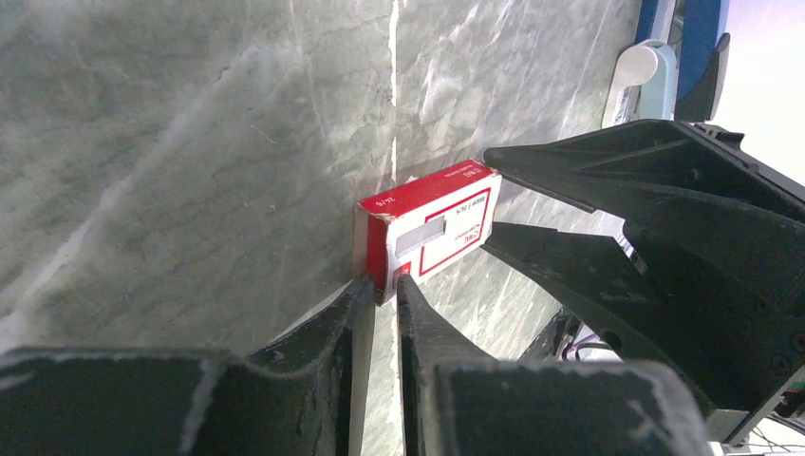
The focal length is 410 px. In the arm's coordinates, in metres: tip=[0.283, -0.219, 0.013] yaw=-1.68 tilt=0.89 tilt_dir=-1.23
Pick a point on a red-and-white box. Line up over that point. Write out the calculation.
Red-and-white box: pixel (423, 222)
Spot straight below the gripper: (361, 265)
Gap right in the picture ~ 0.017 m
Gap up in the picture ~ 0.017 m
Picture right, in the arm's axes = (cos(yaw), sin(yaw)) = (cos(-1.68), sin(-1.68)) = (-0.109, -0.994)
Picture up, in the arm's axes = (-sin(yaw), cos(yaw)) = (0.994, -0.109)
Move = gap right * picture right + gap up * picture up = 0.017 * (-0.109, -0.994) + 0.017 * (0.994, -0.109) = (0.015, -0.019) m
New position = tip + move = (0.283, -0.219) + (0.015, -0.019) = (0.298, -0.238) m
Length of the move = sqrt(0.015**2 + (-0.019)**2) = 0.024 m
Lined up to begin with (within 0.02 m)? 0.024 >= 0.02, so no
